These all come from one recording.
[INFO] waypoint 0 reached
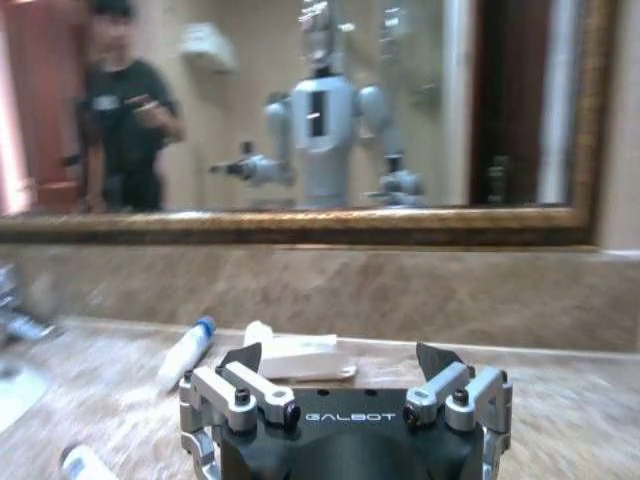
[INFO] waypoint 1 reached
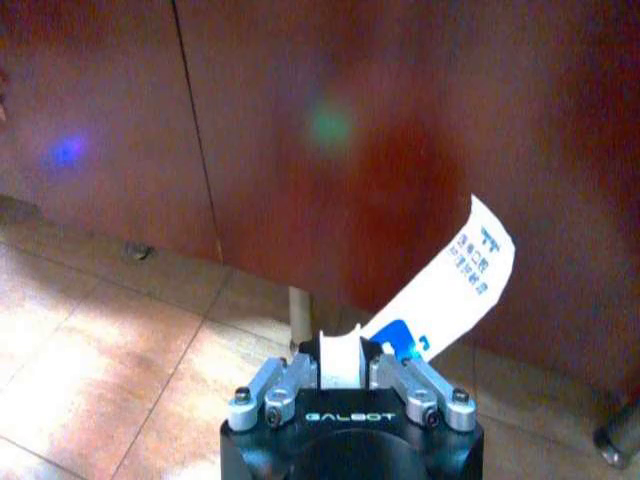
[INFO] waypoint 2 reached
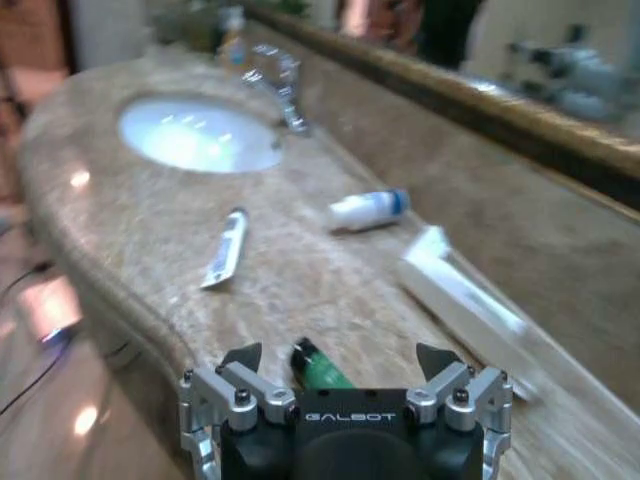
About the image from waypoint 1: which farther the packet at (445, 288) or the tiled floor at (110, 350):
the tiled floor
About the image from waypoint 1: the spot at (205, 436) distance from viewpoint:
61.0 centimeters
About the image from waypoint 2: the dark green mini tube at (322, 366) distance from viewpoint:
24.6 centimeters
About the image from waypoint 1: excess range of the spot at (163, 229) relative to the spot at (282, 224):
9.3 centimeters
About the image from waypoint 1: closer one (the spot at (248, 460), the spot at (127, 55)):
the spot at (248, 460)
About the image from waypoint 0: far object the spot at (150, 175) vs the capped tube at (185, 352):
the spot at (150, 175)
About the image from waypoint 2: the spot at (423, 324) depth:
34.8 centimeters
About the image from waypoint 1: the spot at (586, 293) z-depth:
39.3 centimeters
